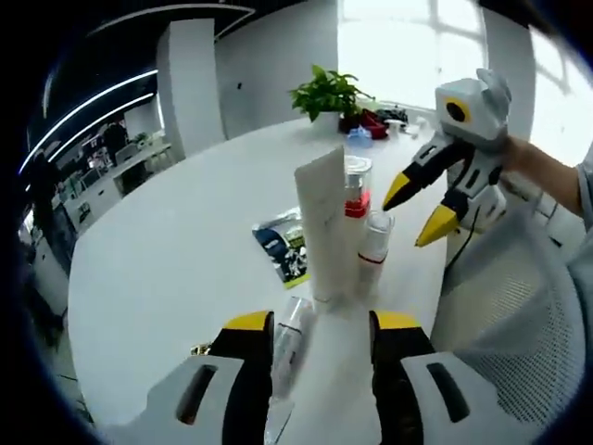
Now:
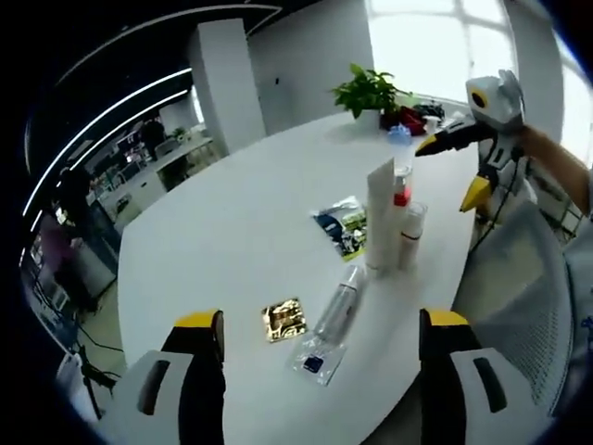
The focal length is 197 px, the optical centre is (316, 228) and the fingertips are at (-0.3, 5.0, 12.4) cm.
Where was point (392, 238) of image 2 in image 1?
[345, 260]
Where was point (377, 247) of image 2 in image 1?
[324, 270]
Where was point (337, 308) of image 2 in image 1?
[277, 354]
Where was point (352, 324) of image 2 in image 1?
[300, 372]
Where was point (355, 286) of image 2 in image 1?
[298, 327]
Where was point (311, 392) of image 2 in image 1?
out of view
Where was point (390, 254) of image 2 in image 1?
[343, 281]
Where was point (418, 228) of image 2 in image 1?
[382, 248]
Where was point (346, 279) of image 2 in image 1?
[287, 316]
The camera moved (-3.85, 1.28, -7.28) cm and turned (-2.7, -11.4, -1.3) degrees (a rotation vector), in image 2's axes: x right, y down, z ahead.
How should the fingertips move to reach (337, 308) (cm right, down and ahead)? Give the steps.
In image 1: (277, 354)
Lens distortion: too large to triangulate
Depth by eye ~ 24.9 cm
Right of the camera ~ 2.8 cm
Down from the camera ~ 10.7 cm
From the fingertips = (right, down, depth) - fingertips = (2.8, 10.7, 24.9) - (-0.3, 5.0, 12.4) = (3.1, 5.7, 12.5) cm
Would the fingertips close on that exact spot? no
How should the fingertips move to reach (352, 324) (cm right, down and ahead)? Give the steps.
In image 1: (300, 372)
Lens distortion: too large to triangulate
Depth by eye ~ 25.4 cm
Right of the camera ~ 5.1 cm
Down from the camera ~ 13.5 cm
From the fingertips = (right, down, depth) - fingertips = (5.1, 13.5, 25.4) - (-0.3, 5.0, 12.4) = (5.4, 8.5, 13.0) cm
Would the fingertips close on that exact spot? no
